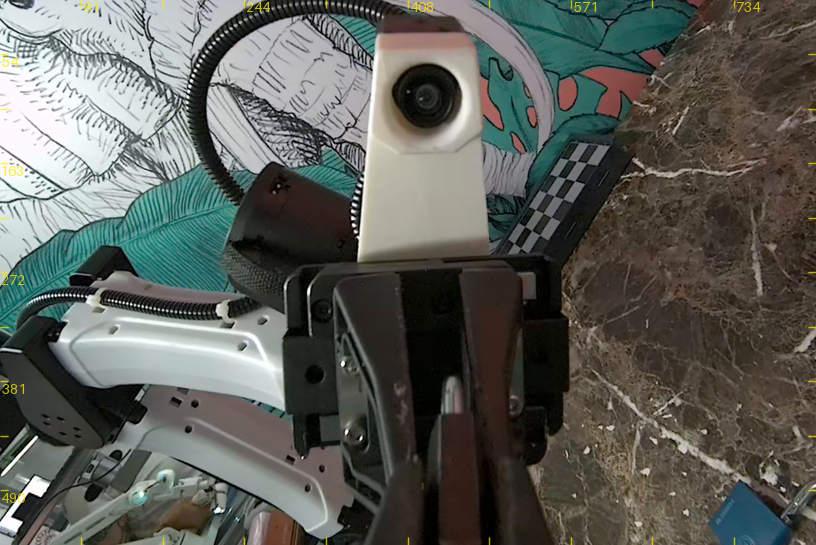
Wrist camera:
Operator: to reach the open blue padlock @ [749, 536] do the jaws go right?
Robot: yep
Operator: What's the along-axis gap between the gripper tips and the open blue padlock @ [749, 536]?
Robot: roughly 4.7 inches
